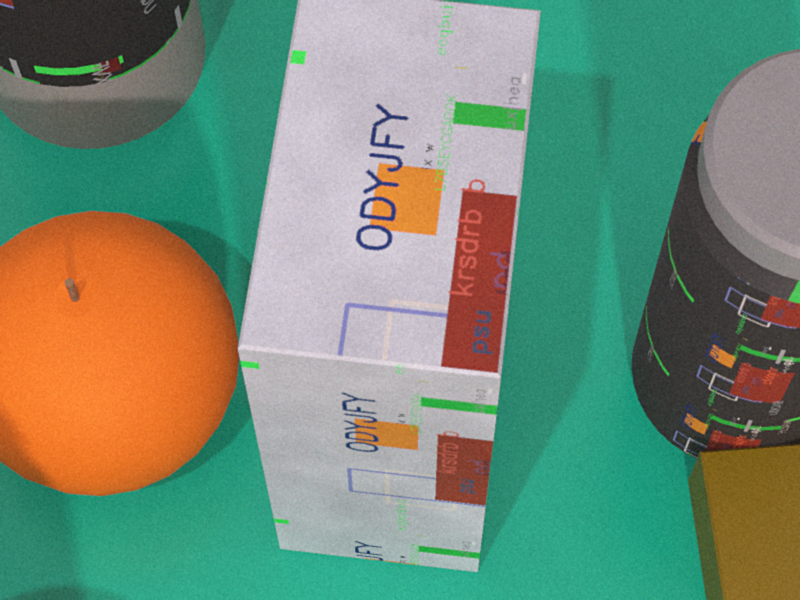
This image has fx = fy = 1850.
How far into the scene is the box at (388,274), counting from the camera?
=> around 430 mm
From the camera, how far is the point at (751,228)?
=> around 446 mm
What's the extra depth of the point at (70,406) beyond the point at (455,317)?
=> around 85 mm
Compute the depth of the point at (547,14) in camera coordinates.
=> around 645 mm
Is it the point at (774,227) or the point at (88,32) that's farther from the camera?
=> the point at (88,32)
